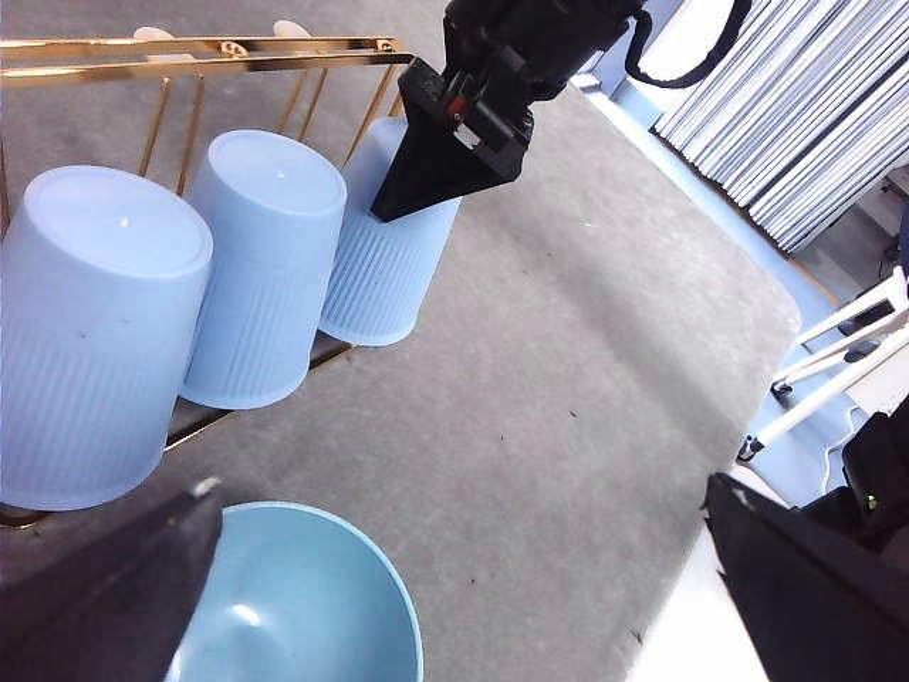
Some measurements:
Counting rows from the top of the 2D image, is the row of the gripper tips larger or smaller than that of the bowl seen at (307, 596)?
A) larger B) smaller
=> B
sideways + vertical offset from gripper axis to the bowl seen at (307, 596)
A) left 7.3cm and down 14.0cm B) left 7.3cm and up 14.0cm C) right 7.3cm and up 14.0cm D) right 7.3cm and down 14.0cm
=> A
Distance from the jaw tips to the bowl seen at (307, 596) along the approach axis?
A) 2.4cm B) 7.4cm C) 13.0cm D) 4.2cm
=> C
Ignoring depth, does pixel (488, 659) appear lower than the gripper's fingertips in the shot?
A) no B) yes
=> B
